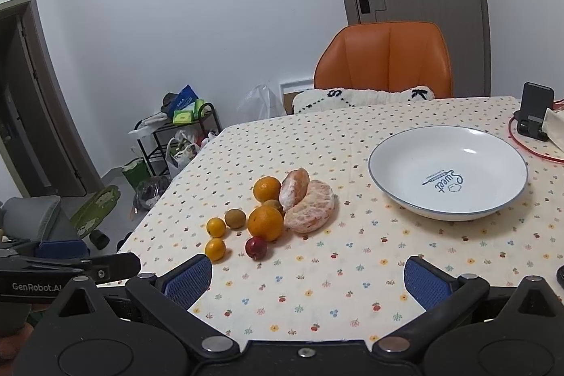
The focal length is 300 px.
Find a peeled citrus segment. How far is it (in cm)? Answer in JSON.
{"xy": [312, 212], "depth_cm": 34.9}
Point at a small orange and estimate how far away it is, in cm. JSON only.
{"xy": [265, 220], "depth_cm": 33.5}
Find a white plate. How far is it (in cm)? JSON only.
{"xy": [444, 172], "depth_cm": 38.7}
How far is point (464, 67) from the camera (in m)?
1.63
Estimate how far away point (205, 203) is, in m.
0.45
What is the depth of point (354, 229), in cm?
34.3
